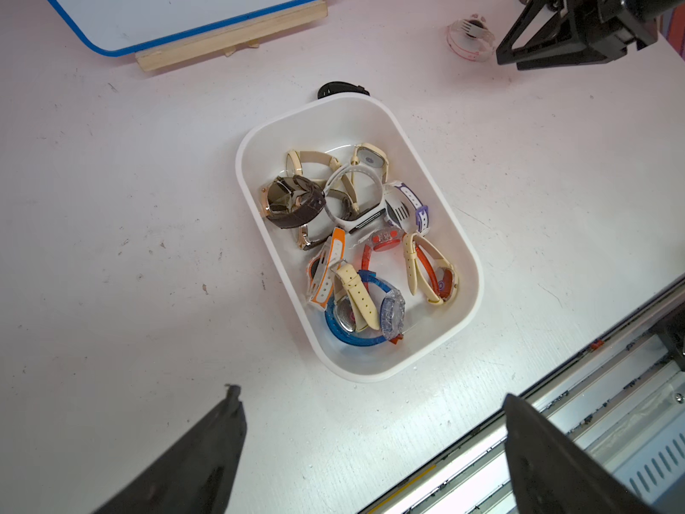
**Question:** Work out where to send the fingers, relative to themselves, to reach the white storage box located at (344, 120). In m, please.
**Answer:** Looks like 0.028 m left, 0.067 m up and 0.282 m forward.

